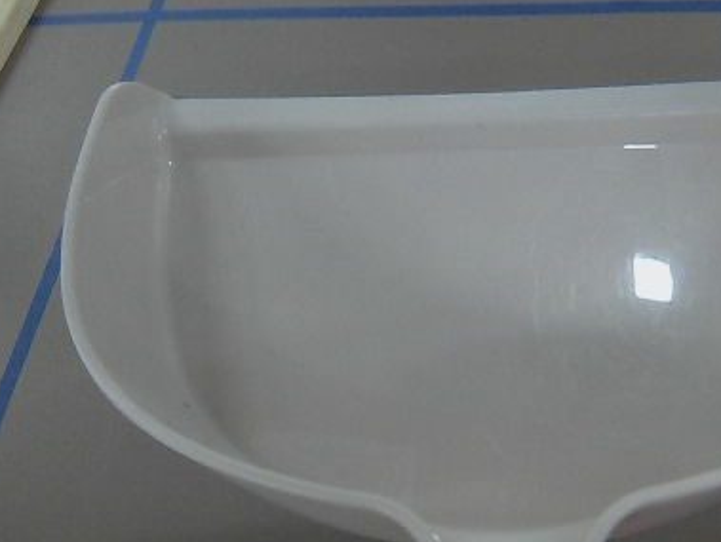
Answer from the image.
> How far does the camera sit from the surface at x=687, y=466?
About 0.200 meters
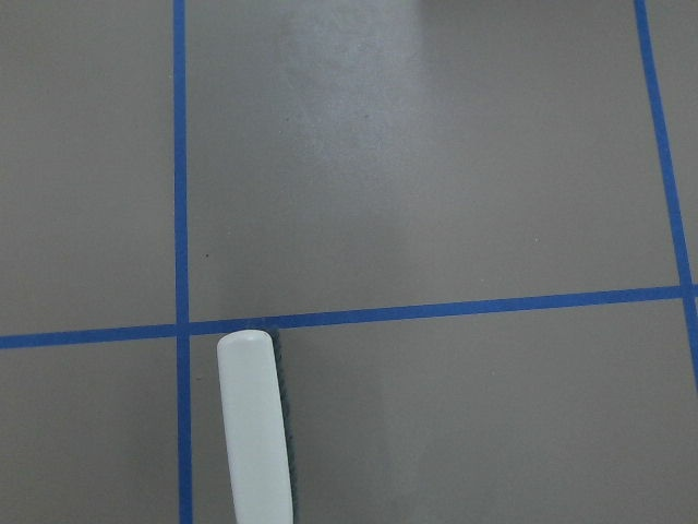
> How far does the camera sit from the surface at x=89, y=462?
About 0.379 meters
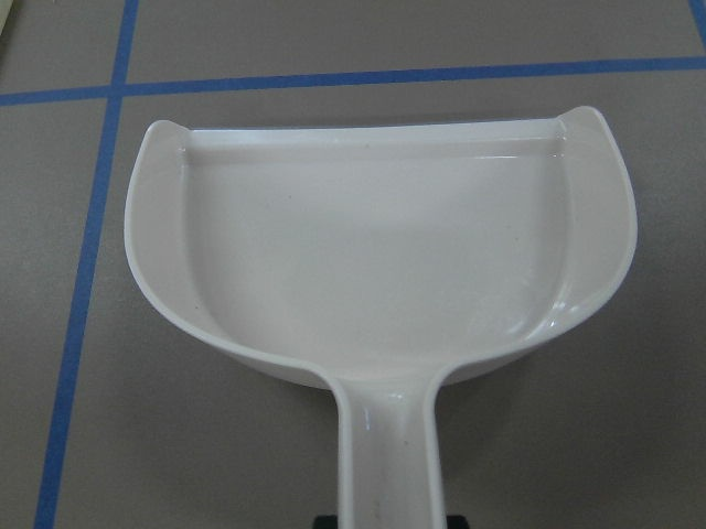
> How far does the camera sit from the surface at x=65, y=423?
About 0.267 meters
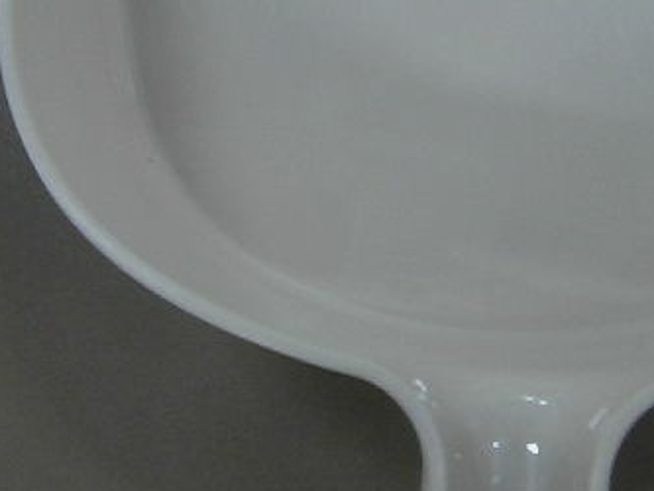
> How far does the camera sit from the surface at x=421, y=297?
About 0.218 meters
